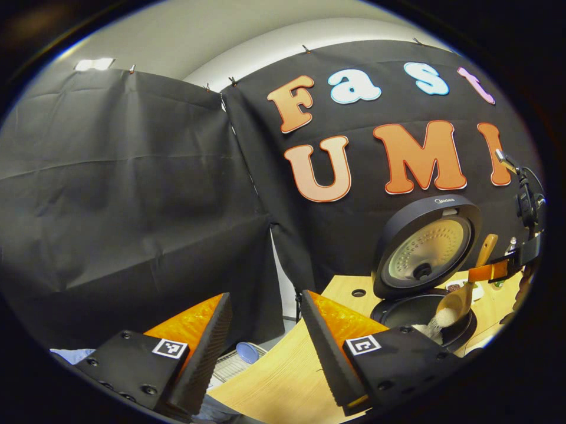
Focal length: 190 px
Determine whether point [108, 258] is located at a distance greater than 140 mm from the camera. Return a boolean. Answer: true
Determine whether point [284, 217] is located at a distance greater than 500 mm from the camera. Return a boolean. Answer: true
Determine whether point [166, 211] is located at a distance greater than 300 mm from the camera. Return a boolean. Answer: true
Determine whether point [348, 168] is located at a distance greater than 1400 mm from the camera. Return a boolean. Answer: false
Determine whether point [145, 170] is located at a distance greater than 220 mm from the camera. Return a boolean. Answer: true
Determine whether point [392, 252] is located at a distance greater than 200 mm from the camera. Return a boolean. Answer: true
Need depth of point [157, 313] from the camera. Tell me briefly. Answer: 452 mm from the camera.
